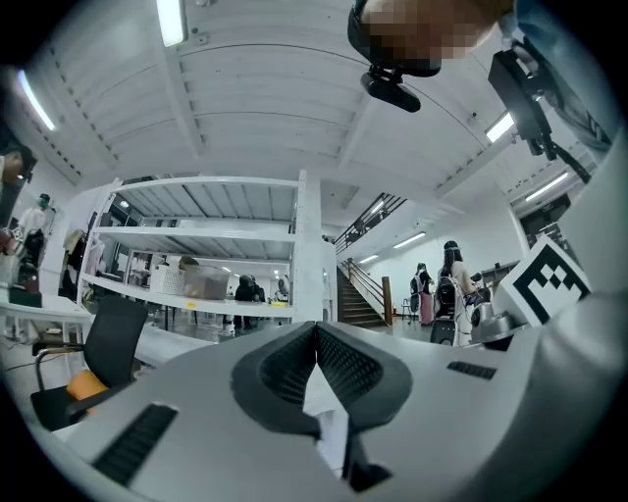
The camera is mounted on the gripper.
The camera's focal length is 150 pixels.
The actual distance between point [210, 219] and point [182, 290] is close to 82 centimeters.
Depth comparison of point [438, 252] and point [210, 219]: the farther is point [438, 252].
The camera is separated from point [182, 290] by 86 centimeters.
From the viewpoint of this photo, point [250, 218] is 143 centimeters away.
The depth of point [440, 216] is 300 centimeters.
